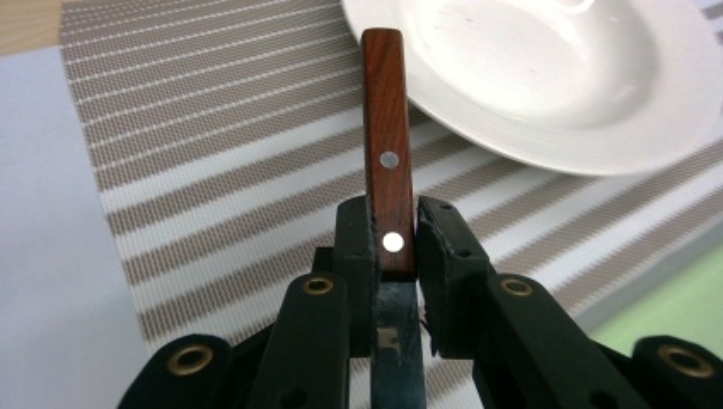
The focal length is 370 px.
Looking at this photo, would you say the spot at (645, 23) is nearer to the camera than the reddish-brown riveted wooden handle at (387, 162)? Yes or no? No
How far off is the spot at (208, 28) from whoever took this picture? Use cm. 20.1 cm
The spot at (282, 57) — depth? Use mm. 200 mm
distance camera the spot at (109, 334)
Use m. 0.136 m
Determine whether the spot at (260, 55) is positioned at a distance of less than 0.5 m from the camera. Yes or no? Yes
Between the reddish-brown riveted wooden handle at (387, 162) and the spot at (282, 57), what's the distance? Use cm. 13.1 cm
